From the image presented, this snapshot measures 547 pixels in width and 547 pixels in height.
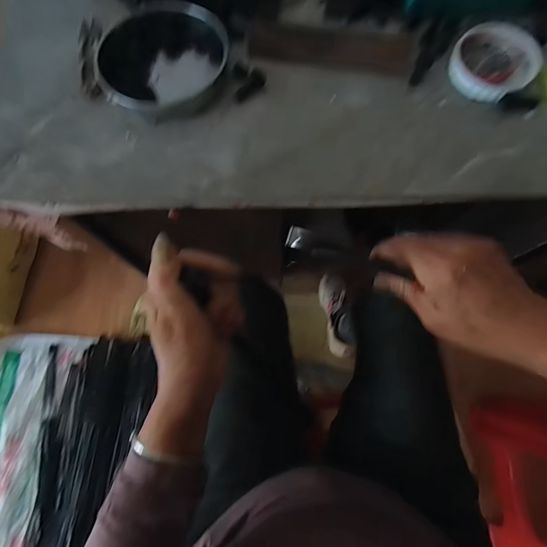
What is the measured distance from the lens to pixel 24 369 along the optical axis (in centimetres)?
108.0

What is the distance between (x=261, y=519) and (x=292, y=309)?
0.76 m

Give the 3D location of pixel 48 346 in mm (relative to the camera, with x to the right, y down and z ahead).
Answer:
(-727, 237, 1086)

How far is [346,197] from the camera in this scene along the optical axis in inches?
14.14

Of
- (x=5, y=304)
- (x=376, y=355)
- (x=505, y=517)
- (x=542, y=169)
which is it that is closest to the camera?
(x=542, y=169)

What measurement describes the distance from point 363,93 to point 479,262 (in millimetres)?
252

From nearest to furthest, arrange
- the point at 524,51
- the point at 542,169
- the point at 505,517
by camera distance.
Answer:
the point at 542,169 → the point at 524,51 → the point at 505,517

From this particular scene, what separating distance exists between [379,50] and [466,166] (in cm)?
17.2

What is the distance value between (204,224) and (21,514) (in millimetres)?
1127

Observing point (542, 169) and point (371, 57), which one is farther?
point (371, 57)

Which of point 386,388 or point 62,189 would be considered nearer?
point 62,189

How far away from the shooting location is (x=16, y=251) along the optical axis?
1070mm

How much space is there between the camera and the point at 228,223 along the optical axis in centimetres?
48.6

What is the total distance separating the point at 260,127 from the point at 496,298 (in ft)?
0.91

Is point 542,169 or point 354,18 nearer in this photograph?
point 542,169

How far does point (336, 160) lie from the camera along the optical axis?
35.5 centimetres

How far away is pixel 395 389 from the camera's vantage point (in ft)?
1.56

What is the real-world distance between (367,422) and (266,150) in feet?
1.26

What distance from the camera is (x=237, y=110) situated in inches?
14.89

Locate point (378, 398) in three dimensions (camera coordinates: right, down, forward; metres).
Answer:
(0.153, 0.181, 0.479)

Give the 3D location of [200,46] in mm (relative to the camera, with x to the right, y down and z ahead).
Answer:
(-88, -274, 415)

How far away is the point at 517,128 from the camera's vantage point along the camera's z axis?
373mm

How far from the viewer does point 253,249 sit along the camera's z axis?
0.53 m
